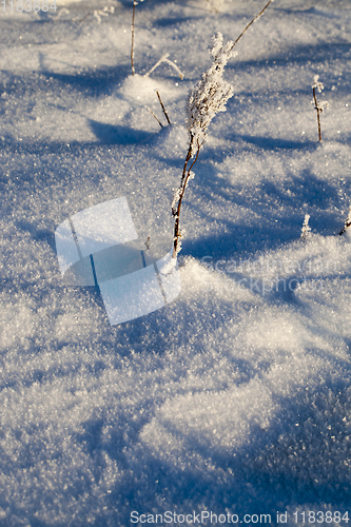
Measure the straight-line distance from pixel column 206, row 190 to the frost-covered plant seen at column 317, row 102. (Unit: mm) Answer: My estimate is 214 millimetres.
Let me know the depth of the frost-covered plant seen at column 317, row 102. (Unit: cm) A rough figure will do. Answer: The camera is 54 centimetres from the frost-covered plant seen at column 317, row 102.
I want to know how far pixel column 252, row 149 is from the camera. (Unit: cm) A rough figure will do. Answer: I'd say 51 centimetres.
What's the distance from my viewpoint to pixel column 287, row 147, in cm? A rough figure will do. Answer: 51 centimetres or so.
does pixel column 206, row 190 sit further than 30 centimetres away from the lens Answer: Yes
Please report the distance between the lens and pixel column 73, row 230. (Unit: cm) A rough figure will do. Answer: It's about 43 centimetres away.
